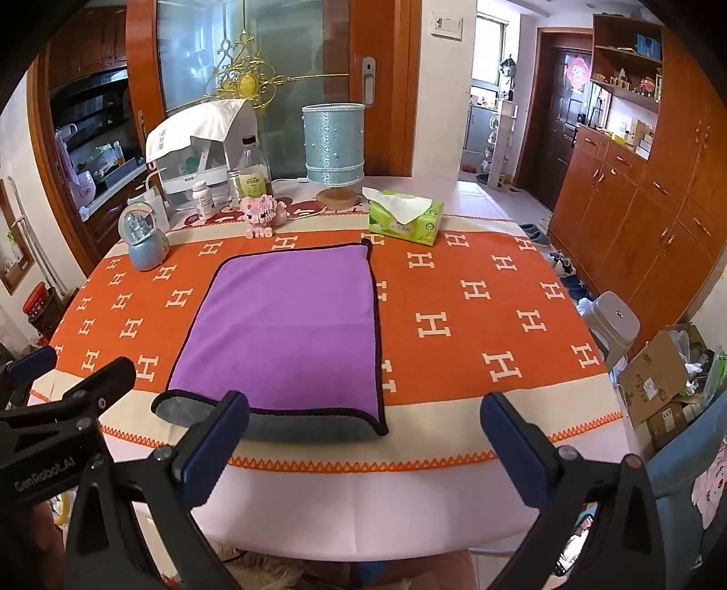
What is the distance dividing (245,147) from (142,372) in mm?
491

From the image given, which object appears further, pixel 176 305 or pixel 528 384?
pixel 176 305

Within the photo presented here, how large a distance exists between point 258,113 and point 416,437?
887 millimetres

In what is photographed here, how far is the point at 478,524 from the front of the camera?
209 millimetres

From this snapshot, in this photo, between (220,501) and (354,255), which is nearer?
(220,501)

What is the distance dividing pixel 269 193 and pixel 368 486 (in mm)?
609

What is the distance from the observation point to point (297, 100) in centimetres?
62.7

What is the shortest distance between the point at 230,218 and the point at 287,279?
0.324m

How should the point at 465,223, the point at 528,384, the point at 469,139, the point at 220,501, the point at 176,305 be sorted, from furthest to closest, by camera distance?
1. the point at 469,139
2. the point at 465,223
3. the point at 176,305
4. the point at 528,384
5. the point at 220,501

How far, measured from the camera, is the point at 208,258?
497 millimetres

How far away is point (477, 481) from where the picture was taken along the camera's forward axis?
0.242 meters

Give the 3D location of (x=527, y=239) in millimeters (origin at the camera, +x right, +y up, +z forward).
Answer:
(382, 171, 558)

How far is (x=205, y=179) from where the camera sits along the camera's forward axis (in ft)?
1.955

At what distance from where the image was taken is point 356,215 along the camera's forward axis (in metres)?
0.600

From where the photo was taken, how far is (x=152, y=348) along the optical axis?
1.138 feet

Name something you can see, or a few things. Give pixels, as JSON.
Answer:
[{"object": "stool", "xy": [611, 322]}]

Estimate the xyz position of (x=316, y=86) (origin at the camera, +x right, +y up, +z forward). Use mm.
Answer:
(-139, 656, 599)

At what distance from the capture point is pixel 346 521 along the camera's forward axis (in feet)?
0.718
